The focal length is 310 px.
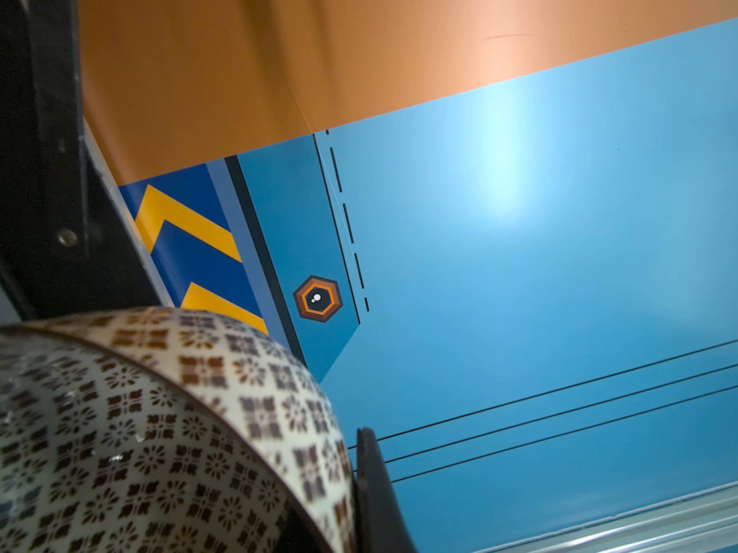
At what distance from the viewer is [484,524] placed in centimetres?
46.0

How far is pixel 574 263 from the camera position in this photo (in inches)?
12.78

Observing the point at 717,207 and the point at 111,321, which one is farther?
the point at 717,207

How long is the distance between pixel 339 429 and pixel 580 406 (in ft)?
1.40

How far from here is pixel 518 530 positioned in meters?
0.48

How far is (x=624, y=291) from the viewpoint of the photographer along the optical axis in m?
0.35

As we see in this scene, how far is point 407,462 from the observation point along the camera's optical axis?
39.4 cm

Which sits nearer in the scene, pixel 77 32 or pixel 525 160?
pixel 77 32

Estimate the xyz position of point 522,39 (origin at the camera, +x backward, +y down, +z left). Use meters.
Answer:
(-0.244, -0.172, -0.118)

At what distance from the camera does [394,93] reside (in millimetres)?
243

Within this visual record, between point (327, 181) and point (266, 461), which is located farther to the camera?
point (327, 181)

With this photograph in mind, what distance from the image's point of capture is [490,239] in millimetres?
301

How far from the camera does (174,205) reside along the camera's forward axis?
24.6cm

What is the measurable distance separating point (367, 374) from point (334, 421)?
26.2 cm

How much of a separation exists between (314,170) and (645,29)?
28.3 cm

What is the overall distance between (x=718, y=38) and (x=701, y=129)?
0.07 meters

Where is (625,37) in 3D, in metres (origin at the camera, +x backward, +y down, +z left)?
(-0.255, -0.178, -0.202)
